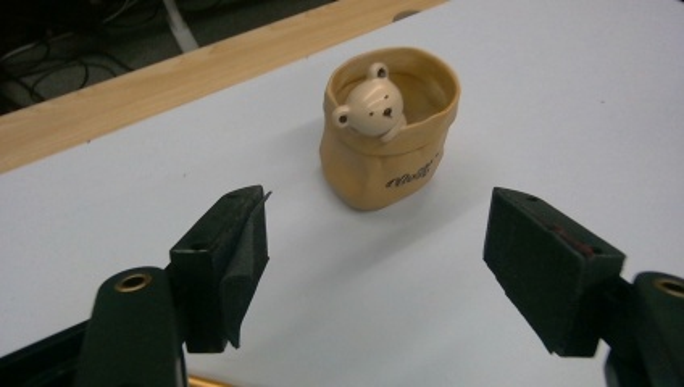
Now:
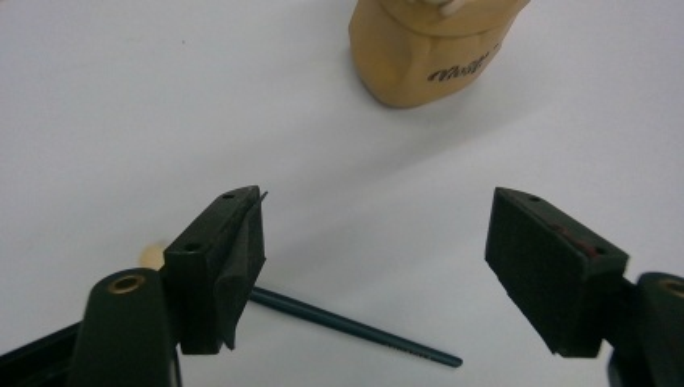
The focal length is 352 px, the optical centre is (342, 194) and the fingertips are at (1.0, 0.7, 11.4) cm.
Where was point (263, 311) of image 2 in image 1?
out of view
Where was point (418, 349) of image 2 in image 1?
out of view
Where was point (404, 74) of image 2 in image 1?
[365, 185]
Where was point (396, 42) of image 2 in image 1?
[353, 162]
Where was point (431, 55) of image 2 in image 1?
[383, 169]
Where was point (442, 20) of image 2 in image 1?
[384, 145]
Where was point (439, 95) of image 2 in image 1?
[400, 197]
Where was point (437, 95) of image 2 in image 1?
[399, 197]
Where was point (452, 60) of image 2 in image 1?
[402, 170]
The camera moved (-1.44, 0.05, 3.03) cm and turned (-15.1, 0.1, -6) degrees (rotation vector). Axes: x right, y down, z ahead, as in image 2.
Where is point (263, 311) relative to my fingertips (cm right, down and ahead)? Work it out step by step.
Same point in image 1: out of view, so can't triangulate
Depth by eye: about 17.5 cm
Right of the camera = (x - centre x) * depth / focal length = (263 - 342) * 17.5 / 352 = -3.9 cm
Down from the camera = (y - centre y) * depth / focal length = (311 - 194) * 17.5 / 352 = 5.8 cm
From the fingertips = (right, down, depth) - fingertips = (-3.9, 5.8, 17.5) - (1.0, 0.7, 11.4) = (-4.9, 5.1, 6.1) cm
Is that point where the fingertips would close? no
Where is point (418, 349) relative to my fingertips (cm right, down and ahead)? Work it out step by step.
Same point in image 1: out of view, so can't triangulate
Depth by eye: about 17.1 cm
Right of the camera = (x - centre x) * depth / focal length = (418 - 342) * 17.1 / 352 = 3.7 cm
Down from the camera = (y - centre y) * depth / focal length = (349 - 194) * 17.1 / 352 = 7.5 cm
From the fingertips = (right, down, depth) - fingertips = (3.7, 7.5, 17.1) - (1.0, 0.7, 11.4) = (2.7, 6.8, 5.7) cm
Is that point where the fingertips would close? no
